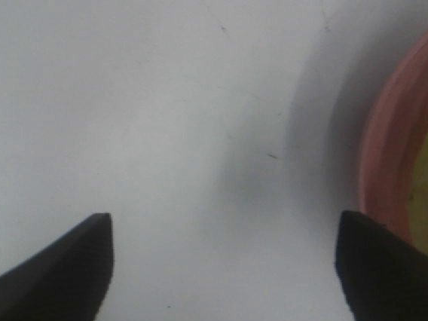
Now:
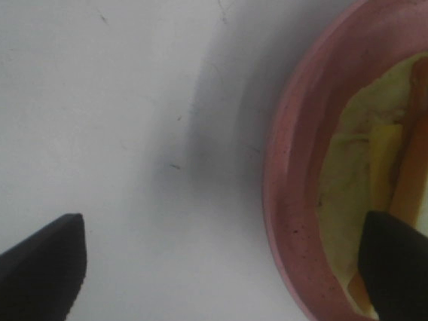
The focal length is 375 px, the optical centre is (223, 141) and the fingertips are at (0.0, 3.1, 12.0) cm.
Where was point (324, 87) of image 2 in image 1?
[422, 89]
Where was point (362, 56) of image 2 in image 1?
out of view
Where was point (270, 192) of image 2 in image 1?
[362, 186]
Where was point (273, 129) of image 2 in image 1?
[367, 127]
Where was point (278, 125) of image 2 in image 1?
[373, 122]
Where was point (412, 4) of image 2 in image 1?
out of view
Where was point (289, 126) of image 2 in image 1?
[384, 124]
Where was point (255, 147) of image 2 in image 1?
[346, 142]
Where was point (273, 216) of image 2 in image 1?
[364, 209]
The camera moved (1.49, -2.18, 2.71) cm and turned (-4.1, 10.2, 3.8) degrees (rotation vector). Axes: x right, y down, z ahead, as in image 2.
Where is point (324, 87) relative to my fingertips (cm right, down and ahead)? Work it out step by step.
In image 1: (422, 89)
Lens distortion: small
With the camera's turn undone = (422, 89) rotated by (4.1, -10.2, -3.8) degrees = (341, 56)
Shift in y = 56 - 87 = -31 px
Pixels from centre = 56 - 141 = -85 px
Depth = (focal length × move down - pixels from centre × move ahead) / shift = (375 × (-2.18) - (-85) × 2.71) / (-31) = (-817.5 - (-230.35)) / (-31) = -587.15 / (-31) = 18.9 cm
Right of the camera = (x - centre x) × depth / focal length = (324 - 223) × 18.9 / 375 = 5.1 cm
Down from the camera = (y - centre y) × depth / focal length = (87 - 141) × 18.9 / 375 = -2.7 cm
Offset = (right, down, depth) - fingertips = (5.1, -2.7, 18.9) - (0.0, 3.1, 12.0) = (5.1, -5.8, 6.9) cm
Between the fingers? no
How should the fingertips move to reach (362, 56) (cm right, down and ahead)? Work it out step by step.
In image 1: out of view, so can't triangulate
Depth by eye ≈ 19.3 cm
Right of the camera = (x - centre x) × depth / focal length = (362 - 223) × 19.3 / 375 = 7.2 cm
Down from the camera = (y - centre y) × depth / focal length = (56 - 141) × 19.3 / 375 = -4.4 cm
Offset = (right, down, depth) - fingertips = (7.2, -4.4, 19.3) - (0.0, 3.1, 12.0) = (7.2, -7.5, 7.3) cm
Between the fingers? no
